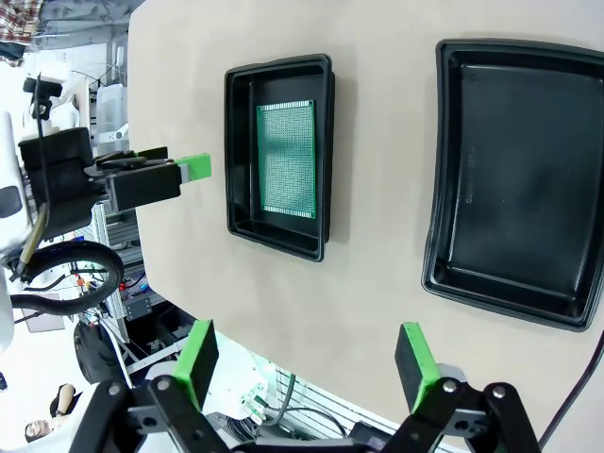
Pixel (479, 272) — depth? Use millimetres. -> 246
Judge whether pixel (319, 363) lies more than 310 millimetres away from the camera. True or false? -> true
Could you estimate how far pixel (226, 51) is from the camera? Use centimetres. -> 37
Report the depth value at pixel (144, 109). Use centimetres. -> 54
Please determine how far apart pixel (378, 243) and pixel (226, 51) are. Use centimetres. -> 30
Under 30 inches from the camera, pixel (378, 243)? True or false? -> true
